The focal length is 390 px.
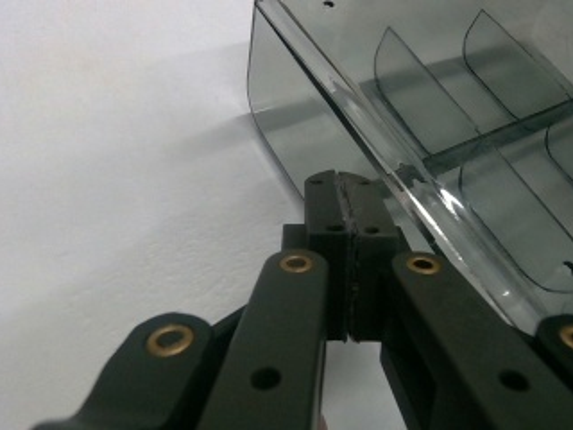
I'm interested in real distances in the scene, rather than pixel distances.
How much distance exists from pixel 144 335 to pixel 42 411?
60mm

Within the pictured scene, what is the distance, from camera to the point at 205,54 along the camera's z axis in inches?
6.59

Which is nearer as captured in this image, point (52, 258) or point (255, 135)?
point (52, 258)

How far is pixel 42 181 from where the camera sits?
12.7cm

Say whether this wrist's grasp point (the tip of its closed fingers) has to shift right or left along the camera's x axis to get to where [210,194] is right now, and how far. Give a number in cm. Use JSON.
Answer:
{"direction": "left", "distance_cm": 3.8}

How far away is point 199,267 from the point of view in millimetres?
122

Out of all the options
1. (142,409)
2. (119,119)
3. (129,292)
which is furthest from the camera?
(119,119)

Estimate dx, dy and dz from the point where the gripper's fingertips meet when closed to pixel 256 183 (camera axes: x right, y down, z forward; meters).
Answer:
(-0.022, -0.007, 0.034)

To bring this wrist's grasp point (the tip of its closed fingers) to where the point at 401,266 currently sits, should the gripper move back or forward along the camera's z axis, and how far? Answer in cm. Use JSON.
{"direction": "back", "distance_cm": 3.3}

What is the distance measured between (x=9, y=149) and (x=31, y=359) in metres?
0.069

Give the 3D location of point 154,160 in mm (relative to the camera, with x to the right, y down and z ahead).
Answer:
(-46, -19, 138)

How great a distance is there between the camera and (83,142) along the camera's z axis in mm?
137

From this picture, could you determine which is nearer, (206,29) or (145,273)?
(145,273)

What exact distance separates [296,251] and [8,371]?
0.265 feet

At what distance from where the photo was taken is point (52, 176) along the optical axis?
0.423 ft

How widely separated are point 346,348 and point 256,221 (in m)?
0.050

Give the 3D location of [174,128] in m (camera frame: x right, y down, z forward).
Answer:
(-0.041, -0.032, 0.146)

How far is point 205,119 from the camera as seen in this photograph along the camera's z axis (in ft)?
0.494

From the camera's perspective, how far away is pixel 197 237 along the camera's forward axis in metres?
0.127

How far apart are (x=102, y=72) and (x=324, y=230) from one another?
0.120 m

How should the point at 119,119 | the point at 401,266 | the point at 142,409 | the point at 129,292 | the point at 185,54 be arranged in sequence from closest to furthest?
the point at 142,409
the point at 401,266
the point at 129,292
the point at 119,119
the point at 185,54

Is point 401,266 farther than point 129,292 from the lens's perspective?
No

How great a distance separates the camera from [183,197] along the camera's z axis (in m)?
0.133

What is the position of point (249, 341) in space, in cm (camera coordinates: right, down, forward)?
(-0.5, 1.9, 5.8)

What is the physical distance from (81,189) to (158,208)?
0.081 ft

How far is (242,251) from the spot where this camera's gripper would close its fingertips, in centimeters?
3.7

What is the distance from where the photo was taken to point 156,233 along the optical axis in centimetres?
12.5
